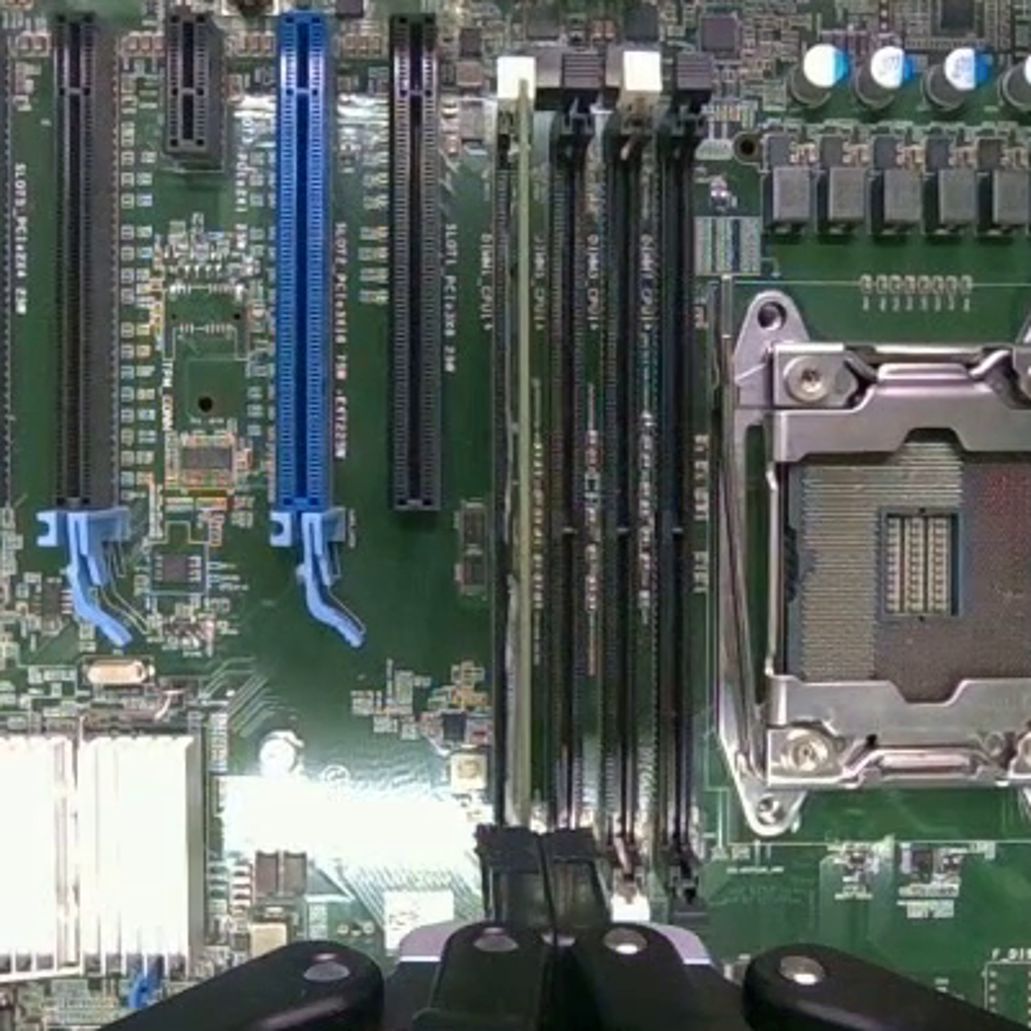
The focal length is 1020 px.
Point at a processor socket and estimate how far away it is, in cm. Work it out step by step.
Pixel: (924, 594)
Edge pixels: (933, 346), (933, 784)
Size in the image = 784 − 346 = 438 px
True size ≈ 8.3 cm
Depth = focal length × true size / size in the image = 1020 × 8.3 / 438 = 19.3 cm
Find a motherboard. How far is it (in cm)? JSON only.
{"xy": [375, 356], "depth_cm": 19.3}
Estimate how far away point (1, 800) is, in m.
0.18
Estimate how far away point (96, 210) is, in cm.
19.0
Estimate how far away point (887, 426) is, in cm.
18.8
